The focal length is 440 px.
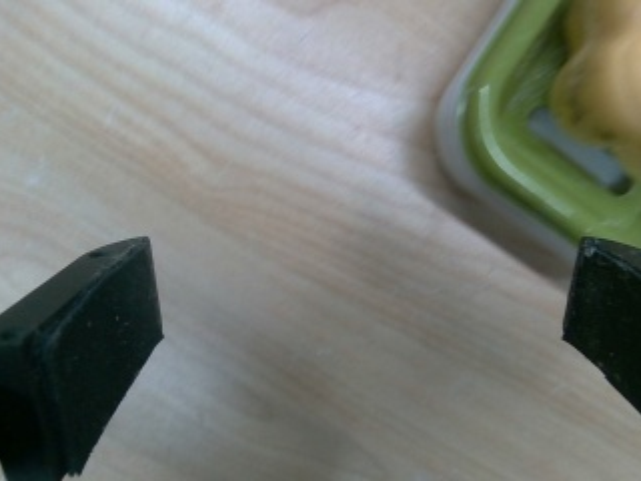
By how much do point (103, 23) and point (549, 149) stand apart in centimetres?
14.6

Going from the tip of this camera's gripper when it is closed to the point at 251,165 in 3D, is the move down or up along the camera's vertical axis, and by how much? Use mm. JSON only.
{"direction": "up", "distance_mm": 31}

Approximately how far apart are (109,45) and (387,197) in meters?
0.10

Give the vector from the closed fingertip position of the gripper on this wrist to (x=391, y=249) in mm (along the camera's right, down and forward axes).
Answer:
(11, -3, 34)

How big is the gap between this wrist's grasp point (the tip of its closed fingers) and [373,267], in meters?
0.04

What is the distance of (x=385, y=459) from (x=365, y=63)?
13.6 cm

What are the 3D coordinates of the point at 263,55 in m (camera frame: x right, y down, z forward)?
(-0.018, -0.059, 0.138)

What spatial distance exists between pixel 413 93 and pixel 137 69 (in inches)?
3.45

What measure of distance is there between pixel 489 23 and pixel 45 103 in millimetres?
143

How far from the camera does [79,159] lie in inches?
5.52

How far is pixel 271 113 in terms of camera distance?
0.461ft

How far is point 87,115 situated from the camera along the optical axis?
5.46 inches

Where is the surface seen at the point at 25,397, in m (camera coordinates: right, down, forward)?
(-0.037, 0.020, 0.056)

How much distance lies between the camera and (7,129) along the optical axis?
0.14 m

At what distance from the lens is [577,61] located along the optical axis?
0.11 m

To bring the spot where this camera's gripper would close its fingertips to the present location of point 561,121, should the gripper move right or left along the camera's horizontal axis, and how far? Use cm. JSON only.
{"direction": "right", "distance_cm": 5.4}

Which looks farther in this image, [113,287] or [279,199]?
[279,199]

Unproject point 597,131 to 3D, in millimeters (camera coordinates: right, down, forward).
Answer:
(72, -28, 110)

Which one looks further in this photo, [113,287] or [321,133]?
[321,133]

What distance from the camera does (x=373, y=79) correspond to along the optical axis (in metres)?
0.14

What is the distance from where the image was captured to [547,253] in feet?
0.48

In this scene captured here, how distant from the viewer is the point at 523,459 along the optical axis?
153mm

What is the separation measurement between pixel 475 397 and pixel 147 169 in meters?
0.14

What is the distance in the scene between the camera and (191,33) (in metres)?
0.14

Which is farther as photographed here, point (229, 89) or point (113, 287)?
point (229, 89)
